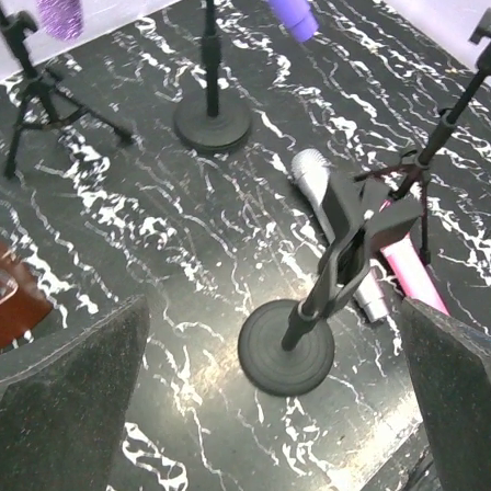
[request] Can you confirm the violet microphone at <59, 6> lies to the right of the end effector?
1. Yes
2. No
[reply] 2
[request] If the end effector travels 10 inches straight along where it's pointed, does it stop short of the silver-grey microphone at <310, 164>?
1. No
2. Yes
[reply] 2
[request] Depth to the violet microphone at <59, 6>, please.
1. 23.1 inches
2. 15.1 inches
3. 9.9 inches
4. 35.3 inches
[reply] 2
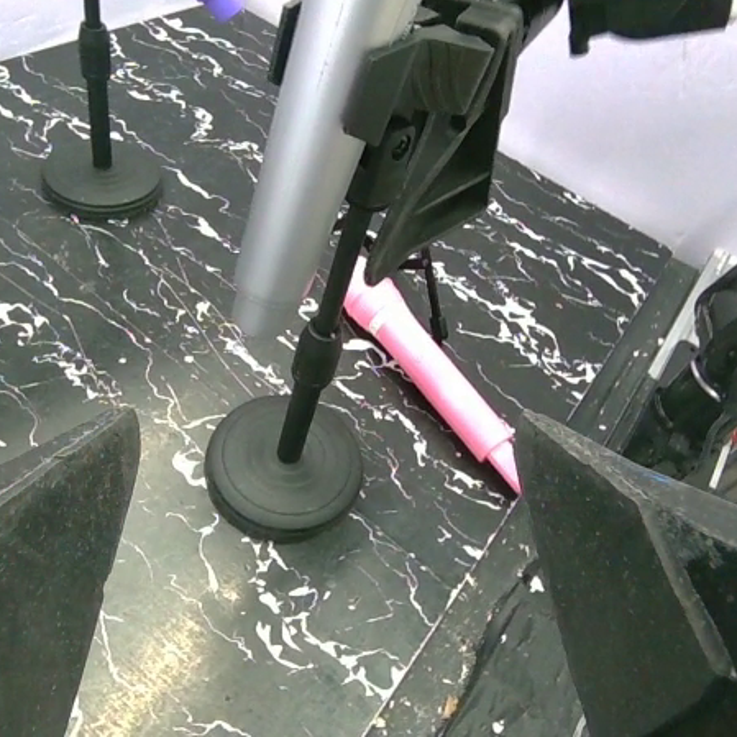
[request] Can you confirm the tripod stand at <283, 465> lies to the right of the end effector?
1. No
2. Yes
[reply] 1
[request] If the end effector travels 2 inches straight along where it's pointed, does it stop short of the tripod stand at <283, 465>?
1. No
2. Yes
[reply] 2
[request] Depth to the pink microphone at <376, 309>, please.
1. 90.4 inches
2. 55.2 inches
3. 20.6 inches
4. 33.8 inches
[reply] 3
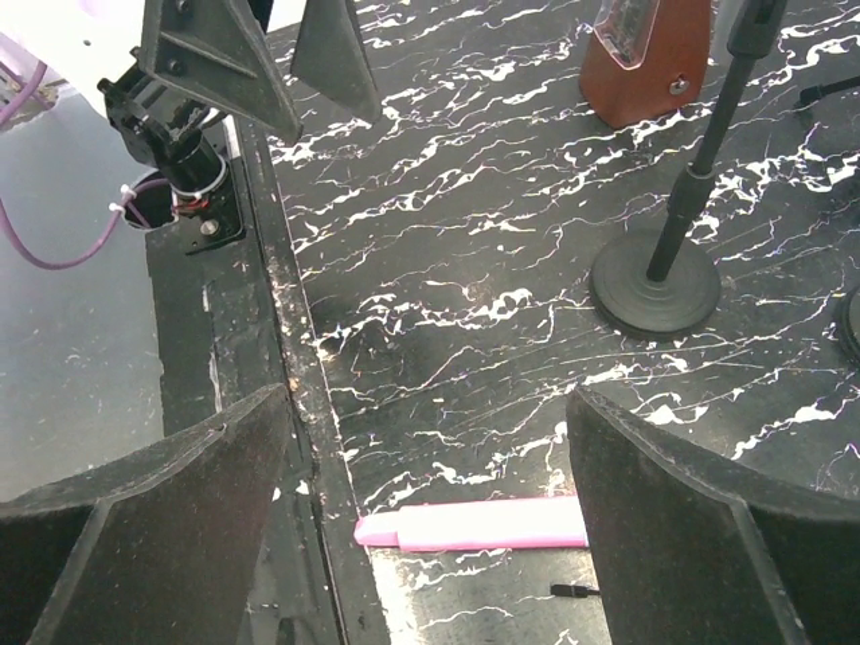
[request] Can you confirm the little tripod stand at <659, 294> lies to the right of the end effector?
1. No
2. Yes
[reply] 2
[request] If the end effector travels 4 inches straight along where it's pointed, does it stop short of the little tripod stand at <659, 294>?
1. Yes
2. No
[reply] 1
